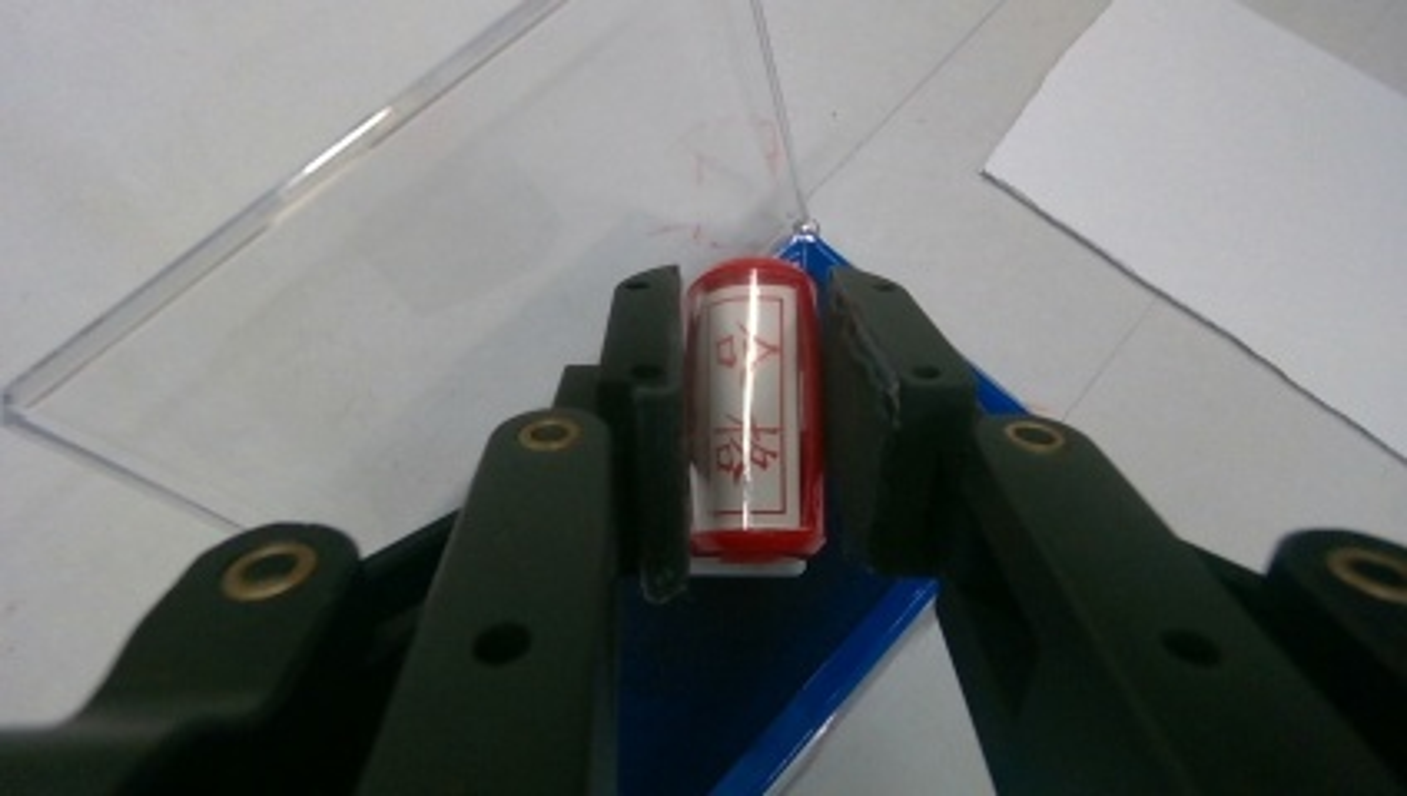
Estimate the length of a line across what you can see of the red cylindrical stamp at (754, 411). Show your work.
True span ≈ 4.5 cm
Edge pixels: (750, 259), (758, 561)
Apparent span = √((758 - 750)² + (561 - 259)²) = 302 px
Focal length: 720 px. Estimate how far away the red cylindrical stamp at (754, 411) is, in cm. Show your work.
Distance from the camera = focal length × true span / apparent span = 720 × 4.5 / 302 = 10.7 cm
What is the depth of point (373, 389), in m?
0.19
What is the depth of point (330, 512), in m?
0.18
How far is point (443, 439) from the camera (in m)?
0.19
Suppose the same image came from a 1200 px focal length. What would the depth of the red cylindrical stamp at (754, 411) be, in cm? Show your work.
Distance from the camera = focal length × true span / apparent span = 1200 × 4.5 / 302 = 17.9 cm
